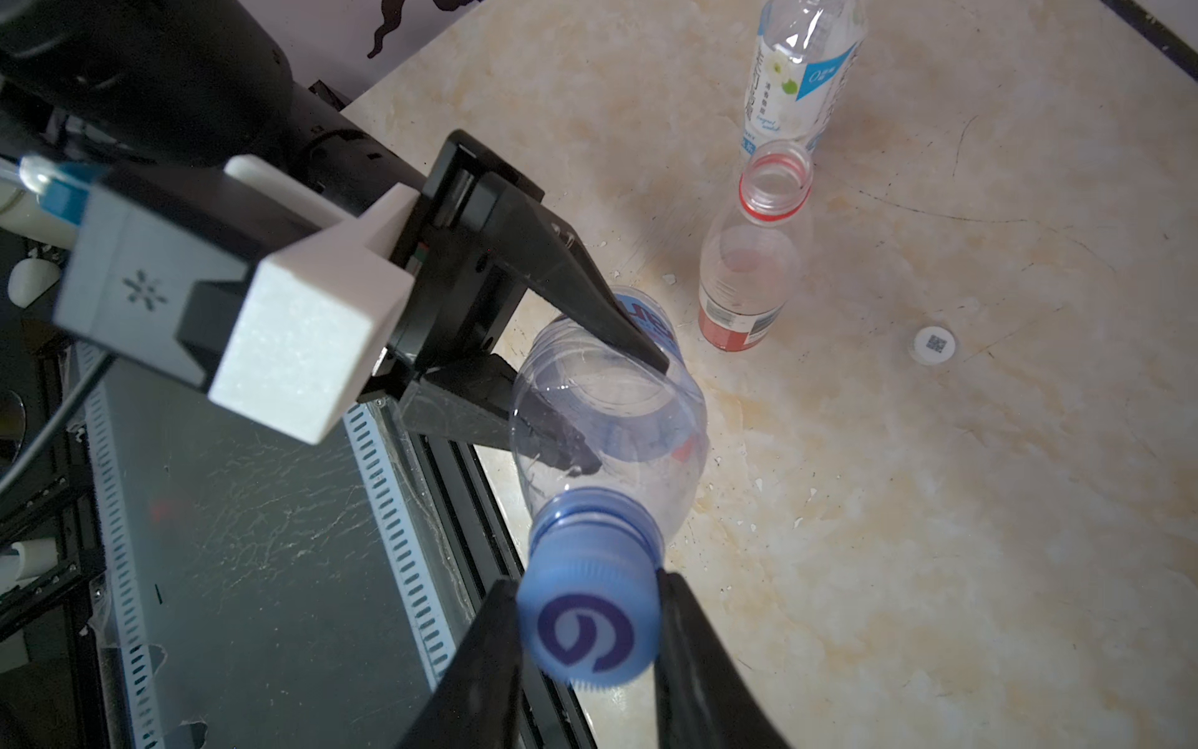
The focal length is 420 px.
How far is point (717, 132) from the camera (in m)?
0.440
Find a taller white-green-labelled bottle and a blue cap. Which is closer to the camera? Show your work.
Taller white-green-labelled bottle: at (808, 32), depth ≈ 24.6 cm
Blue cap: at (588, 602), depth ≈ 8.0 cm
Compare the depths: 8.0 < 24.6
Closer to the camera: blue cap
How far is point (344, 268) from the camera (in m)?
0.080
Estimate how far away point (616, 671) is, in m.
0.085
